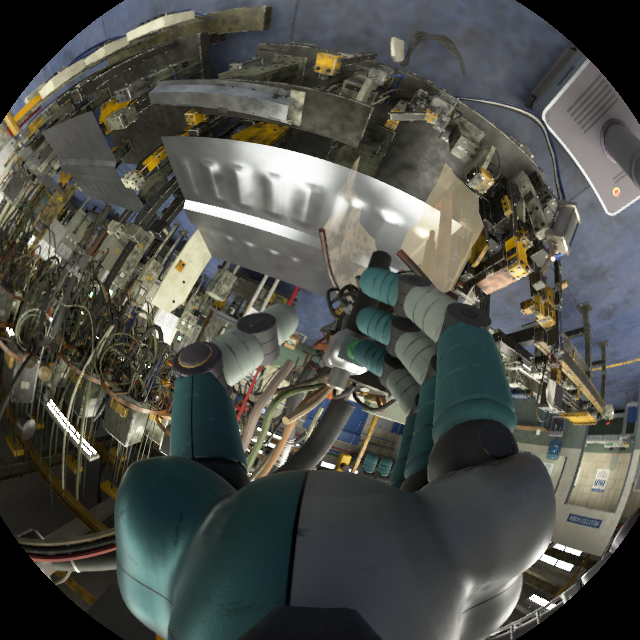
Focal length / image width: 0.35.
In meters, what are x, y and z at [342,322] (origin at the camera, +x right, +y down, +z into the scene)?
(0.040, 0.004, 0.402)

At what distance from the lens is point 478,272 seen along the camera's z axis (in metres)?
0.71

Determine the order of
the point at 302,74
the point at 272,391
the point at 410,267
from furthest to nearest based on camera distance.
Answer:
the point at 302,74 → the point at 410,267 → the point at 272,391

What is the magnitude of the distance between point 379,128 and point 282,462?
173.0 centimetres

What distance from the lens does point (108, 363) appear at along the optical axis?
154.0cm

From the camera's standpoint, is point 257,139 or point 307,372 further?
point 307,372

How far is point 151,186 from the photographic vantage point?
97.7 cm

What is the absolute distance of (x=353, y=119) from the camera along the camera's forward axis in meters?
0.40

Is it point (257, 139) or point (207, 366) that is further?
point (257, 139)

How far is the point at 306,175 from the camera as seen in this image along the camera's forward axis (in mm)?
570

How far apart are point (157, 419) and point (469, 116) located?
9.280ft

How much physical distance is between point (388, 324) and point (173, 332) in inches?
219.41

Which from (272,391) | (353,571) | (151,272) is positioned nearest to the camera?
(353,571)

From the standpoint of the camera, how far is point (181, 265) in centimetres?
145.1

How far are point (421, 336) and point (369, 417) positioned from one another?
805.7cm

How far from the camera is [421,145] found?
71.6 centimetres

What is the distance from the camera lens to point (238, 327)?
15.9cm

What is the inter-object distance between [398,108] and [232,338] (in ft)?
2.87

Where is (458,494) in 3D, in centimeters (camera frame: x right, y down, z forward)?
(3.0, 3.8, 3.2)

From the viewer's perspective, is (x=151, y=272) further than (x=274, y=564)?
Yes

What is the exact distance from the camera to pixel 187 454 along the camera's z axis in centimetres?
6.9

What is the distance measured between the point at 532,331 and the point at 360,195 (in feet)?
3.69

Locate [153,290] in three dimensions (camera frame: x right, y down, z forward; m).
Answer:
(-4.312, -0.764, 4.718)
